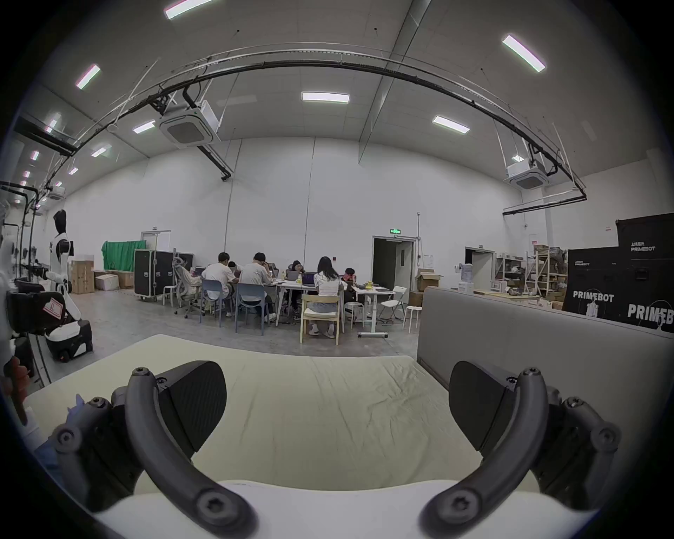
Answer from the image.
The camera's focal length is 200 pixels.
**Question:** Depth estimate for the surface at [404, 286], please. Round it. Reply in plain English.
**Answer:** Estimated at 6.8 meters.

**Question:** In this picture, how far from the camera is the surface at [258, 387]? Round it. Reply in plain English.
**Answer:** Approximately 0.8 meters.

**Question:** Estimate the real-world distance between the surface at [404, 286] and the surface at [258, 387]. Round it. Reply in plain English.
**Answer:** The distance is about 6.6 meters.

**Question:** Which of the two, the surface at [396, 271] or the surface at [237, 205], is further from the camera? Reply in plain English.
**Answer:** The surface at [396, 271] is more distant.

**Question:** Compare the depth of the surface at [441, 220] and the surface at [310, 122]; which is closer to the camera? Reply in plain English.
**Answer:** Going with the surface at [310, 122].

**Question:** How far off is the surface at [346, 190] from whoever took this picture? Round it. Reply in plain English.
**Answer:** Approximately 6.1 meters.

**Question:** Judging from the image, how far is the surface at [237, 205] from the surface at [441, 220]? Round it. Reply in plain English.
**Answer:** Looks like 7.0 meters.

